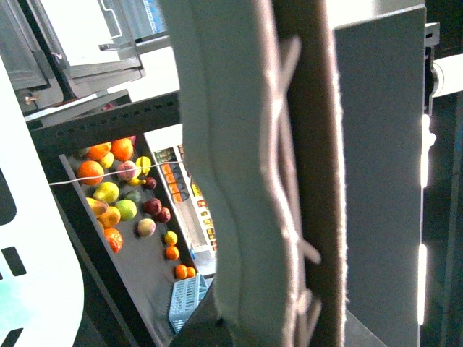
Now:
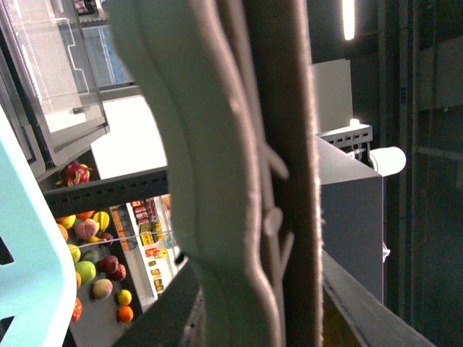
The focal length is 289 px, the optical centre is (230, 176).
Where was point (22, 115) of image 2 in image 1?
[33, 40]
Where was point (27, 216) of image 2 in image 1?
out of view
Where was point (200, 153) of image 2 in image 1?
moved
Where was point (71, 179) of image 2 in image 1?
hidden
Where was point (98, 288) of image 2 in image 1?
[142, 226]
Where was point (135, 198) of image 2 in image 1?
[151, 124]
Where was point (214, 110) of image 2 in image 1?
moved
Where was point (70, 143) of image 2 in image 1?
[96, 79]
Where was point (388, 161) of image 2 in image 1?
[458, 70]
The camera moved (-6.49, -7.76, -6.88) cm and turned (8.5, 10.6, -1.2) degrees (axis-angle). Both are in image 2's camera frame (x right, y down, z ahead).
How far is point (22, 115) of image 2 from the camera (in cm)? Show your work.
Same point in image 1: (33, 40)
Lens distortion: small
With the camera's turn undone = (33, 40) rotated by (-8.5, -10.6, 1.2) degrees = (-38, 68)
Shift in x = -38 − 22 = -60 px
Pixels from centre = -38 − 230 = -268 px
Depth = (focal length × move right − pixels from centre × move ahead) ÷ shift = (289 × (-6.49) − (-268) × (-6.88)) ÷ (-60) = (-1875.61 − 1843.84) ÷ (-60) = -3719.45 ÷ (-60) = 62.0 cm
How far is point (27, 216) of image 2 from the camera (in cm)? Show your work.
Same point in image 1: out of view, so can't triangulate
Estimated depth ≈ 20.8 cm
